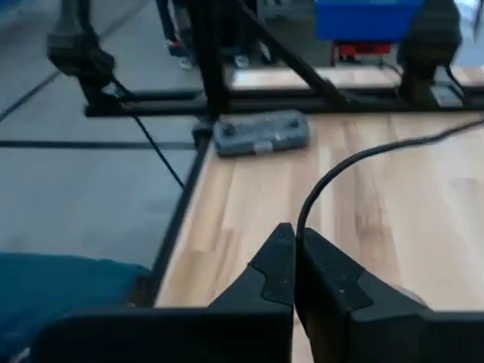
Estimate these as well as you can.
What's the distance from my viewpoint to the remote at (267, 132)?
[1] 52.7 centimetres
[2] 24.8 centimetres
[1]
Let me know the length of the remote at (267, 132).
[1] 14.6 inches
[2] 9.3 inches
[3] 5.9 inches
[3]
